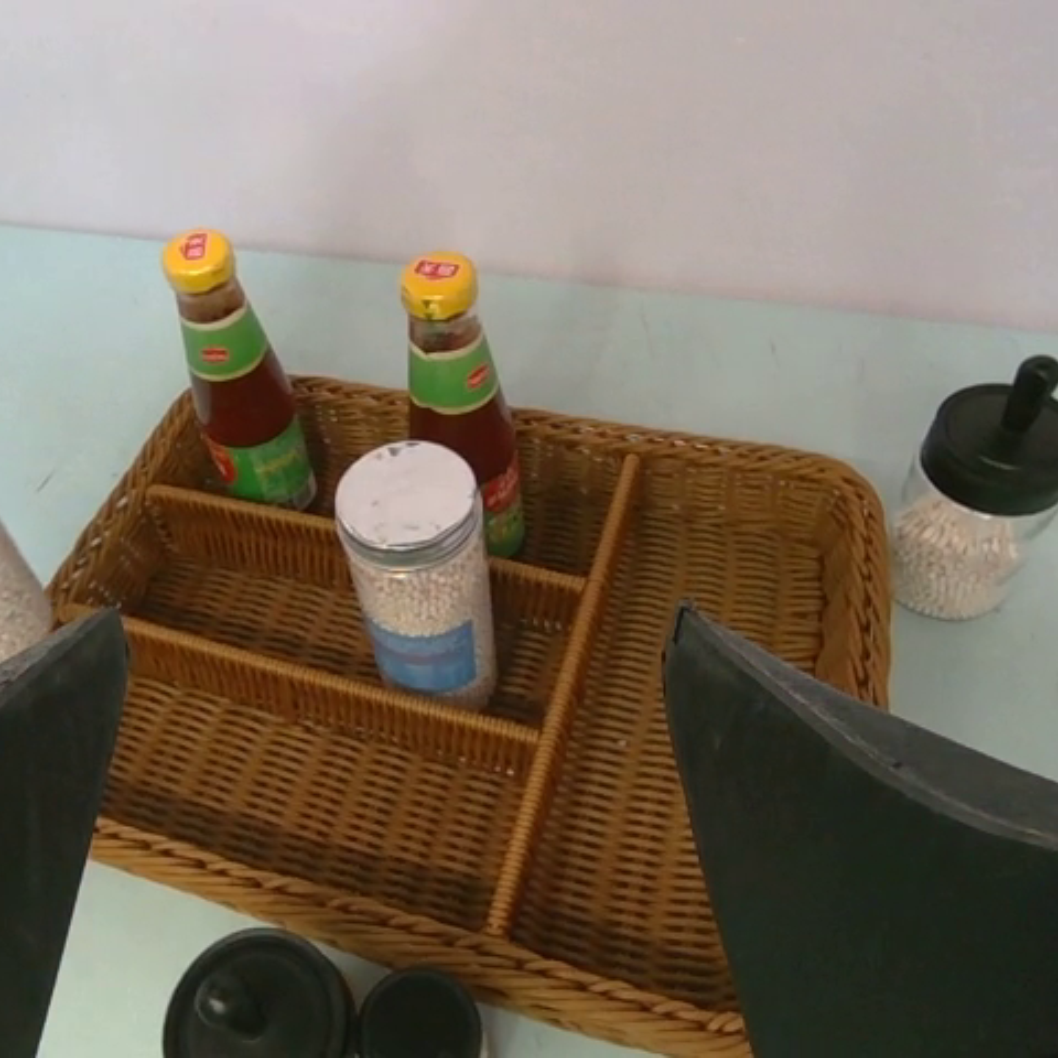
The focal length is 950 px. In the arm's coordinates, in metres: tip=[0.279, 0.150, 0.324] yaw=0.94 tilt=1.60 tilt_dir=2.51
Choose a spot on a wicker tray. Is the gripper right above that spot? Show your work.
Wicker tray: pixel (452, 838)
Going straight down, the gripper lands: below the image
Offset right in the image ≈ -0.021 m
Offset up in the image ≈ 0.093 m
Image right, in the arm's axes = (cos(yaw), sin(yaw)) = (cos(0.94), sin(0.94)) = (0.590, 0.808)
Image up, in the arm's axes = (-sin(yaw), cos(yaw)) = (-0.808, 0.590)
Move = offset right * image right + offset up * image up = -0.021 * (0.590, 0.808) + 0.093 * (-0.808, 0.590) = (-0.088, 0.038) m
Goal = tip + move = (0.279, 0.150) + (-0.088, 0.038) = (0.191, 0.188) m
Distance to move = sqrt((-0.088)^2 + 0.038^2) = 0.096 m
Lined up (within 0.02 m)? 0.096 >= 0.02, so no
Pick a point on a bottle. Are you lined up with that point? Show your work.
Bottle: pixel (245, 419)
Going straight down, the gripper lands: below the image
Offset right in the image ≈ -0.109 m
Offset up in the image ≈ 0.277 m
Image right, in the arm's axes = (cos(yaw), sin(yaw)) = (cos(0.94), sin(0.94)) = (0.590, 0.808)
Image up, in the arm's axes = (-sin(yaw), cos(yaw)) = (-0.808, 0.590)
Move = offset right * image right + offset up * image up = -0.109 * (0.590, 0.808) + 0.277 * (-0.808, 0.590) = (-0.288, 0.075) m
Goal = tip + move = (0.279, 0.150) + (-0.288, 0.075) = (-0.009, 0.225) m
Distance to move = sqrt((-0.288)^2 + 0.075^2) = 0.298 m
Lined up (within 0.02 m)? 0.298 >= 0.02, so no
